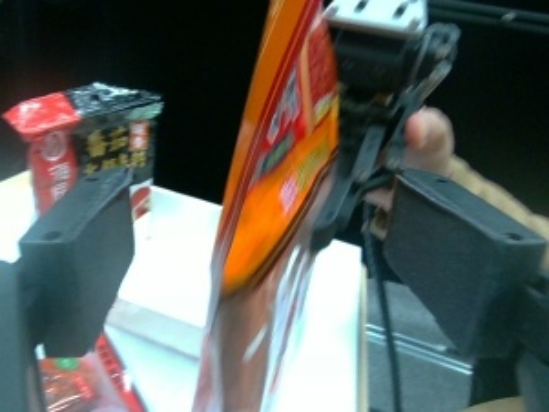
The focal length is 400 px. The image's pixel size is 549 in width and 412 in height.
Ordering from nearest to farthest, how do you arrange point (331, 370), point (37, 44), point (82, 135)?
point (82, 135), point (331, 370), point (37, 44)

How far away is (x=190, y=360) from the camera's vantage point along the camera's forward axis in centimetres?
35.8

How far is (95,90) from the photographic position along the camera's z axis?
347mm

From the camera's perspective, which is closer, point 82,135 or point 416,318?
point 82,135

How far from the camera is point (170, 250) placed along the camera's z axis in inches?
18.69

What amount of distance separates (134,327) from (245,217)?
297mm

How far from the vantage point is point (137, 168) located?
1.379 ft

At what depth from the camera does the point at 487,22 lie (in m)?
1.093

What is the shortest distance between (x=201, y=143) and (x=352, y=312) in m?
0.965

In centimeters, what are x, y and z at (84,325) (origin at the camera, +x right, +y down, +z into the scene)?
(-3.9, 2.4, 7.7)

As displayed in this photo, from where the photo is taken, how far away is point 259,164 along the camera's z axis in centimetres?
10.8

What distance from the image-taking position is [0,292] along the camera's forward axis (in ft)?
0.204

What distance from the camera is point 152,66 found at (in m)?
1.252

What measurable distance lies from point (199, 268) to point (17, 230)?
0.246 m

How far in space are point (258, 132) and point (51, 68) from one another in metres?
1.553

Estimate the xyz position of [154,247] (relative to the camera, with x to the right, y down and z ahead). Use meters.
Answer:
(-0.150, 0.051, 0.480)

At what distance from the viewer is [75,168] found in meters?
0.349

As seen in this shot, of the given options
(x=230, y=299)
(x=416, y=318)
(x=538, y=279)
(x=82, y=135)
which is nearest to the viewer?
(x=538, y=279)

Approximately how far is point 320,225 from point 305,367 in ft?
0.762

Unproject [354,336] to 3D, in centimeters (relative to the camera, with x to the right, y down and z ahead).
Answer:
(8.6, 14.2, 43.9)

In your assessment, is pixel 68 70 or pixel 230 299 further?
pixel 68 70

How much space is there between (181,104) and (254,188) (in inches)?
49.07
